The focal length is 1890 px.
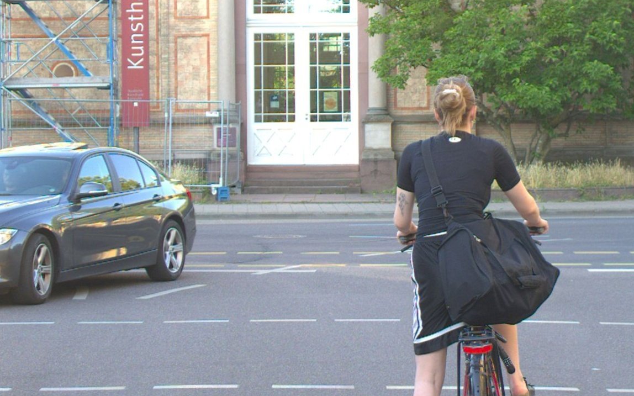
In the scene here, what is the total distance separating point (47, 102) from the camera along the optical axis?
44.8 m

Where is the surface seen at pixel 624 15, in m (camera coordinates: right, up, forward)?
(6.46, 3.80, 39.61)

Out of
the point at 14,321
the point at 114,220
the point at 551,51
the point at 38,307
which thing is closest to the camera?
the point at 14,321

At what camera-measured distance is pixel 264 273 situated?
68.8 feet

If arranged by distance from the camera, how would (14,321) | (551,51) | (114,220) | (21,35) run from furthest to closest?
(21,35) → (551,51) → (114,220) → (14,321)

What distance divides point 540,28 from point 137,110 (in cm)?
1046

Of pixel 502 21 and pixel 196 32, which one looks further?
pixel 196 32

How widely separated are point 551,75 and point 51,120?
40.0 feet

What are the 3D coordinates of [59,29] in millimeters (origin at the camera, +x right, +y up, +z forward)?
(-6109, 3960, 44838)

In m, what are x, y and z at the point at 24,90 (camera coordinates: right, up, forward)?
(-6.60, 2.41, 42.65)

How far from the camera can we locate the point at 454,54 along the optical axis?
44.6 meters

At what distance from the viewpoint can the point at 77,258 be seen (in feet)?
58.5

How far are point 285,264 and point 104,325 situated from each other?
677 cm

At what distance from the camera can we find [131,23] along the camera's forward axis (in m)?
43.3

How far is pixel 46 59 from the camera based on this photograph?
140ft

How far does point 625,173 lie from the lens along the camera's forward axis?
41577 mm

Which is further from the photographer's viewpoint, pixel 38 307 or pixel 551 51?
pixel 551 51

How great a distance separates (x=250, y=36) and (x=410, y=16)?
470cm

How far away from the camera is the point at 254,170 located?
144 ft

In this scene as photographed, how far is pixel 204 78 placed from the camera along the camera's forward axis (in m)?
44.8

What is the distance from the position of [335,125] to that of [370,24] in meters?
2.54

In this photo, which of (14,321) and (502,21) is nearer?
(14,321)

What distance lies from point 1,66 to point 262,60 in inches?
243
